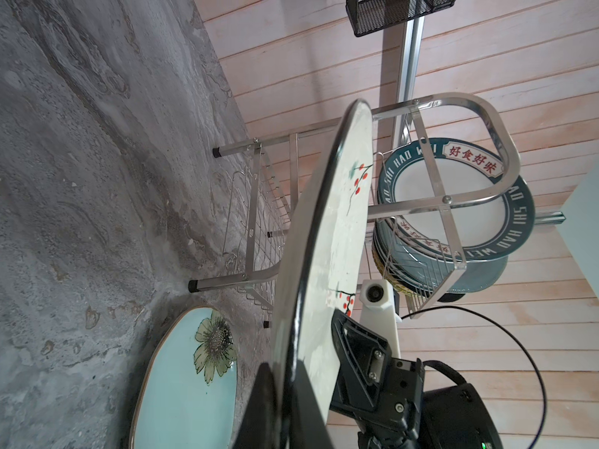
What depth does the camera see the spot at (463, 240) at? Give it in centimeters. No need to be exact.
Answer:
Approximately 35 centimeters.
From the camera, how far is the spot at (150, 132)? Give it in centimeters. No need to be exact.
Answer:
Estimated at 28 centimeters.
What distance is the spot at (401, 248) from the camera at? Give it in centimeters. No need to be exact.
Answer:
It's about 38 centimeters away.
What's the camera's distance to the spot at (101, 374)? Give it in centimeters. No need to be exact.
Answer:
About 19 centimeters from the camera.
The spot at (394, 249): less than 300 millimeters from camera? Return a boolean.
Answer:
false
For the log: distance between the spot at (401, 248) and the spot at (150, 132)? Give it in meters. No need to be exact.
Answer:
That's roughly 0.36 meters.
